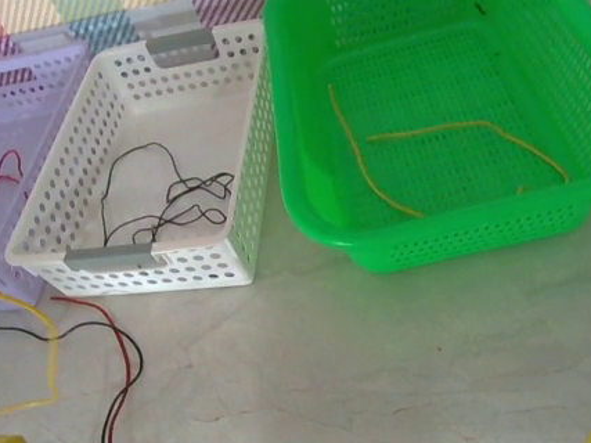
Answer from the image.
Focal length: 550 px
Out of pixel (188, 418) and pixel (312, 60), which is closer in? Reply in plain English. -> Weighing pixel (188, 418) against pixel (312, 60) for camera distance, the nearer is pixel (188, 418).
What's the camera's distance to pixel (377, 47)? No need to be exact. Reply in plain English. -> From where the picture was taken, pixel (377, 47) is about 630 millimetres away.
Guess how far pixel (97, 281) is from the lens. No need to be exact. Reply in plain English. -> Seen from the camera, pixel (97, 281) lies at a depth of 484 millimetres.
